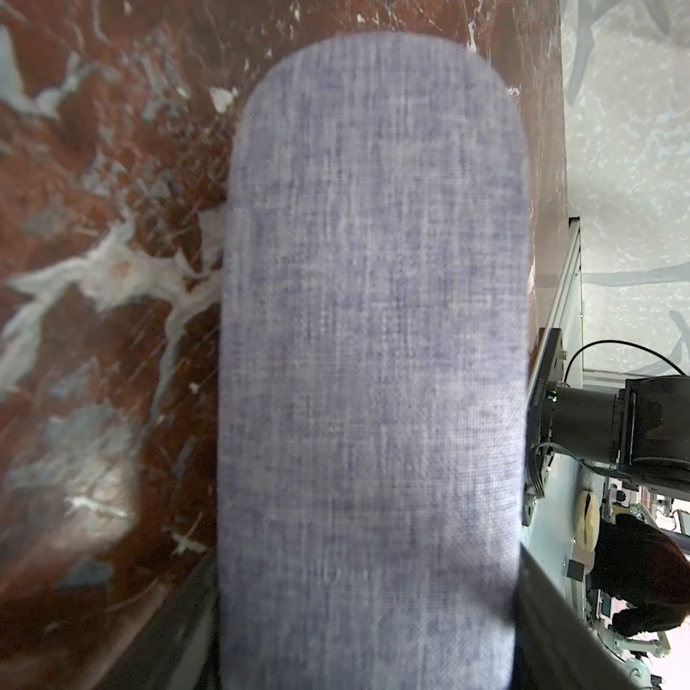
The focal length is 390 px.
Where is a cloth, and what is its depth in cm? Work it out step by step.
Location: (374, 367)
Opposite edges: (220, 359), (526, 366)
Apparent span = √((526 - 220)² + (366 - 359)²) = 306 px
Real span ≈ 5.9 cm
Depth = focal length · real span / apparent span = 390 · 5.9 / 306 = 7.5 cm
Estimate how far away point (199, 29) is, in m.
0.085
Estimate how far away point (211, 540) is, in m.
0.095
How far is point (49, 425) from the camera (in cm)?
6.7
